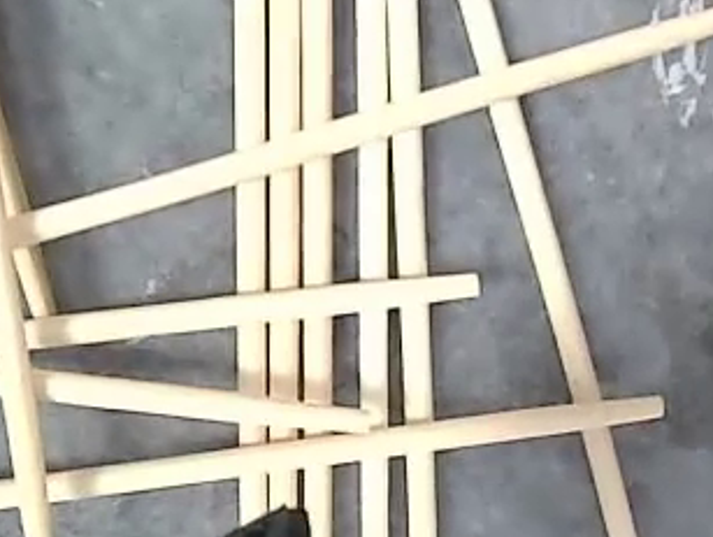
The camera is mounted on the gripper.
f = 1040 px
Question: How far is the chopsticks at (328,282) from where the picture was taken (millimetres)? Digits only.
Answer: 201

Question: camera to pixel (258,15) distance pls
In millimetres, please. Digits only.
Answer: 194

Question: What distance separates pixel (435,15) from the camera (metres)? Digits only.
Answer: 0.200

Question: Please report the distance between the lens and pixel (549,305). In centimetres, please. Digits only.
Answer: 20.6

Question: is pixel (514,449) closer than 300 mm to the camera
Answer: yep

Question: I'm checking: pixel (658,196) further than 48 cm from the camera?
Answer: nope

